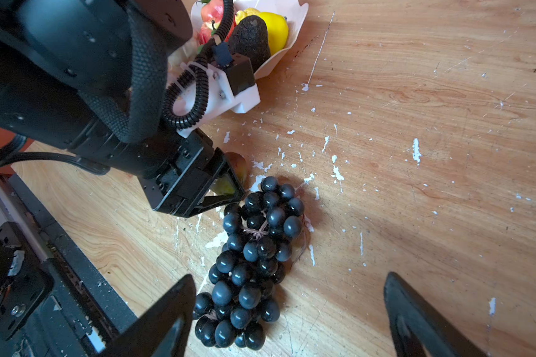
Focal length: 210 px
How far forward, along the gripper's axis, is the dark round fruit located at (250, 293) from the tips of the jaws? Roughly 4.8 cm.
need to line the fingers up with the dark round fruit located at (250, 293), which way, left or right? My answer: left.
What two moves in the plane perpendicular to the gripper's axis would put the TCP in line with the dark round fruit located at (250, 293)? To line the gripper up with the dark round fruit located at (250, 293) in its own frame, it should move 3.4 cm to the left and 7.9 cm down.
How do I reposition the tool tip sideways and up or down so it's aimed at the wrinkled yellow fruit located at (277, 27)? The move is 2.3 cm to the left and 12.0 cm up.
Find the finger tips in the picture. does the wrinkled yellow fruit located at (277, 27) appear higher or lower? In the picture, the wrinkled yellow fruit located at (277, 27) appears higher than the finger tips.
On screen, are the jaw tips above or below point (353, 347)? In the photo, the jaw tips are above point (353, 347).
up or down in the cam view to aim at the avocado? Head up to aim at the avocado.
